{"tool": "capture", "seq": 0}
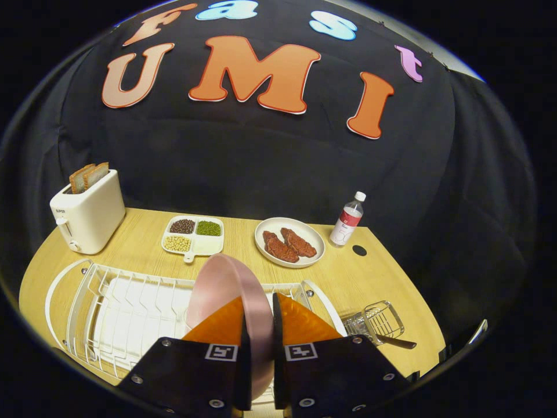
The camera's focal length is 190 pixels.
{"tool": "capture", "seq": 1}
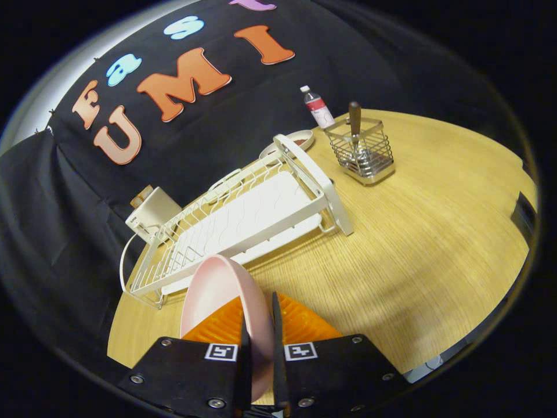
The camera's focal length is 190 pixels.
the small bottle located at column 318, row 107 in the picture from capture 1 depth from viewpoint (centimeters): 49.9
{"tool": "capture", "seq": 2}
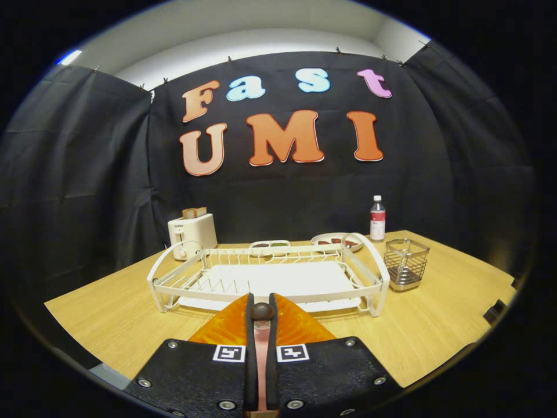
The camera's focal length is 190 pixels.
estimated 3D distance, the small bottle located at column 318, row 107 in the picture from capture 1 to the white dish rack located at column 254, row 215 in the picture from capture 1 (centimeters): 43.0
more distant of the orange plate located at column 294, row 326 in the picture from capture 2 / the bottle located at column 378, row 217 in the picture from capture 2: bottle
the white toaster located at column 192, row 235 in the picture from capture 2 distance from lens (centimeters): 56.6
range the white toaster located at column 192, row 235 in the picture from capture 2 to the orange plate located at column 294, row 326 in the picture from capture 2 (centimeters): 55.6
